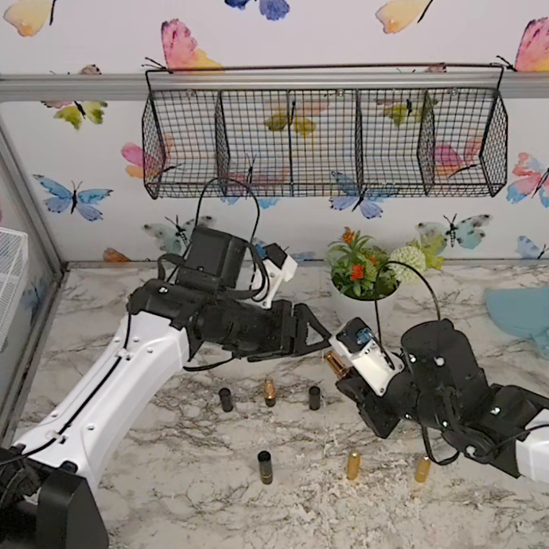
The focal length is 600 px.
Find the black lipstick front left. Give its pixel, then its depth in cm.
(266, 471), 90.5 cm
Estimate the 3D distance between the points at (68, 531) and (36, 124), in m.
0.809
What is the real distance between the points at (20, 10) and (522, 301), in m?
0.986
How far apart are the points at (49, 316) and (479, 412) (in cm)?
93.3
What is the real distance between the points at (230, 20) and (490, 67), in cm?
41.3
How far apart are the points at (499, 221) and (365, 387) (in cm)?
63.7
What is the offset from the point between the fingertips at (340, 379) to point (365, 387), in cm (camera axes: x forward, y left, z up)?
-9.4, -2.6, 0.1
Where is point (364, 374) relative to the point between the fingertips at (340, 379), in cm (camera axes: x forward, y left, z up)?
-9.8, -2.5, 1.6
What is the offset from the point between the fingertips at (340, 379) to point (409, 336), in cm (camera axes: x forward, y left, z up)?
-16.5, -6.7, 6.3
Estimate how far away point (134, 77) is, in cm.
94.3
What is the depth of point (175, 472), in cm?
94.8
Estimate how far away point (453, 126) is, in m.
0.992
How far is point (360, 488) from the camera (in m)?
0.932
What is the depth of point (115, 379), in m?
0.523
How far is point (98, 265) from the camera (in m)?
1.253
